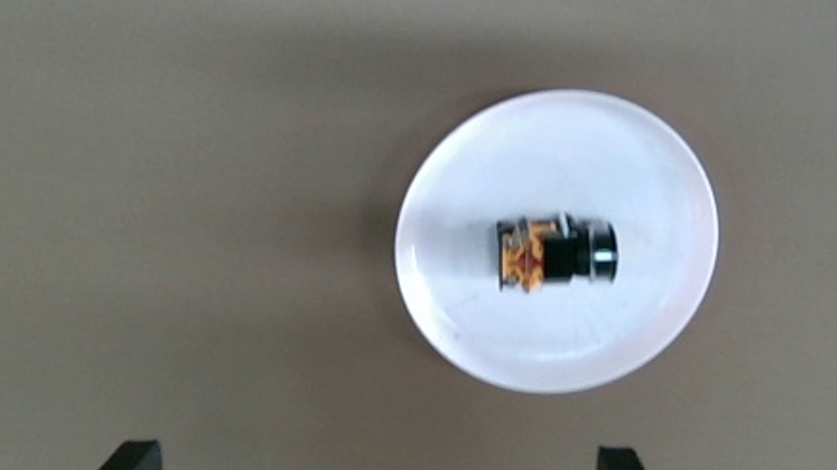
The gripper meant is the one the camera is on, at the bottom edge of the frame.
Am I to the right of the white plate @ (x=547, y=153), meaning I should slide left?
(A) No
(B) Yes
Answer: A
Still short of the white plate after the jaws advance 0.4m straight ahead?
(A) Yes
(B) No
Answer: B
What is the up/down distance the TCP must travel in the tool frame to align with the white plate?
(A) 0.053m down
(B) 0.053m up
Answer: B
